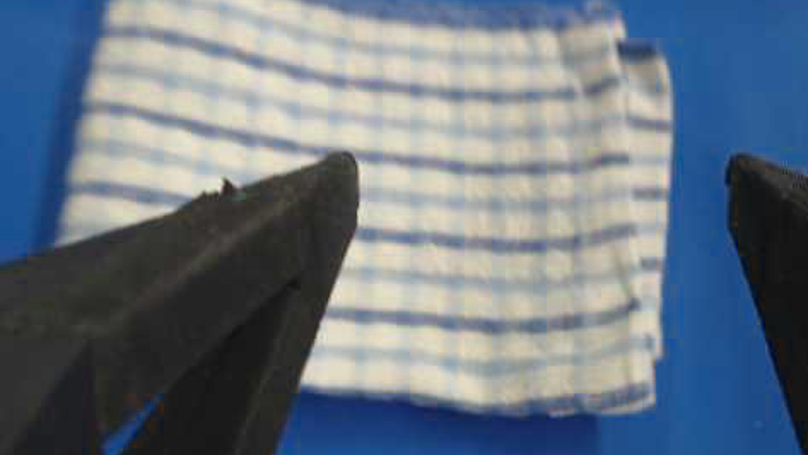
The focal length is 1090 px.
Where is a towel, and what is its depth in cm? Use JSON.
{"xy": [506, 125], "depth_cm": 36.8}
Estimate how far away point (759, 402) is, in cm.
33.7
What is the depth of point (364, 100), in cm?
36.6
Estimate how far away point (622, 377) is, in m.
0.31
